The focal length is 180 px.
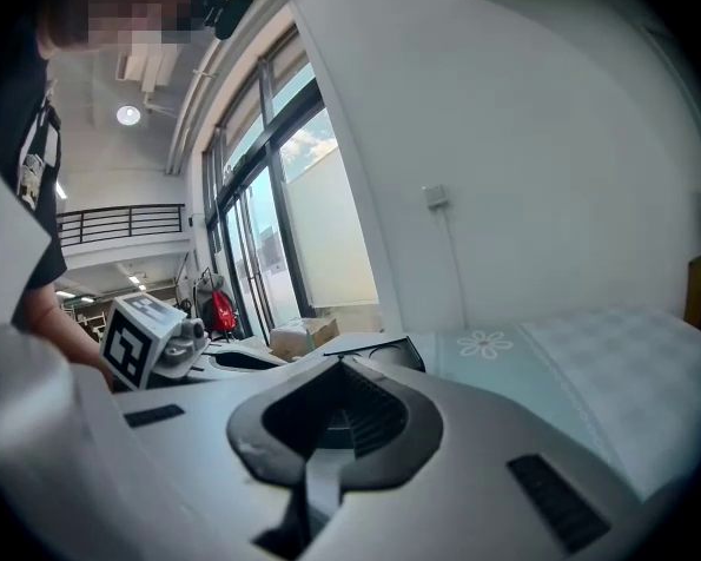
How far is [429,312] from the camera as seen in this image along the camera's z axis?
755mm

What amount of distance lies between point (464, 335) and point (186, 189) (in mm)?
5535

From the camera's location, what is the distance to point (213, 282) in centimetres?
224.6

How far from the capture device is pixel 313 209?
143.8 centimetres

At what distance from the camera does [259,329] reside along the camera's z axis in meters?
2.31

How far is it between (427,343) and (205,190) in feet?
15.21

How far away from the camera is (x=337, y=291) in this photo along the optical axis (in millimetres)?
1478

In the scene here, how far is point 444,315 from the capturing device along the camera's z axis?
2.352 feet

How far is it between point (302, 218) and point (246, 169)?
1202mm

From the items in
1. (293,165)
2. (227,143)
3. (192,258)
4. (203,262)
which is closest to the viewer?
(293,165)

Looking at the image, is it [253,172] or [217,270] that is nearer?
[253,172]

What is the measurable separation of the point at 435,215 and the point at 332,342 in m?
0.69

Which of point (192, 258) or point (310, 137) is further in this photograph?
point (192, 258)

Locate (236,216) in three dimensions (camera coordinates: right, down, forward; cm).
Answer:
(-157.2, -88.0, 210.3)

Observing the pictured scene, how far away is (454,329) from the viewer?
70.1 cm

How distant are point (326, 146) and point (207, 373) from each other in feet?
5.43

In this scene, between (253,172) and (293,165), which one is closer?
(293,165)

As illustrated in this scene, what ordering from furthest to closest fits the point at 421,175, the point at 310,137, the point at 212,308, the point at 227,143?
the point at 227,143 > the point at 212,308 > the point at 310,137 > the point at 421,175

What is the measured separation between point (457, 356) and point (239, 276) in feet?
9.11

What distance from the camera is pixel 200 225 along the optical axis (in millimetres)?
2867

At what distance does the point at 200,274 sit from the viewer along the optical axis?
9.303 ft

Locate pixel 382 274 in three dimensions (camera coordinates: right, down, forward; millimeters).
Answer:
(150, -30, 829)

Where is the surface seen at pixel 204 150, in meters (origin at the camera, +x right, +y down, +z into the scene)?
(-3.429, -3.056, 2.842)
